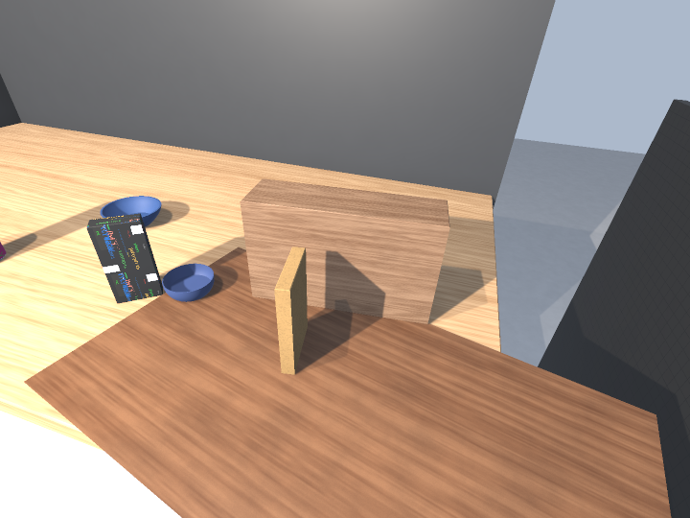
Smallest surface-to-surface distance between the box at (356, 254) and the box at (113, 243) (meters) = 0.127 metres
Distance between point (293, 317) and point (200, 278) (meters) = 0.235 metres
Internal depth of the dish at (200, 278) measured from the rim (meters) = 0.017 metres
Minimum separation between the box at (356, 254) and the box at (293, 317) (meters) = 0.041 metres
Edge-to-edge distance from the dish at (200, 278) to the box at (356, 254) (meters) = 0.056 metres
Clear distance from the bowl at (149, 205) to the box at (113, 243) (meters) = 0.165 metres
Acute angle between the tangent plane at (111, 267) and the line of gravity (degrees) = 0°
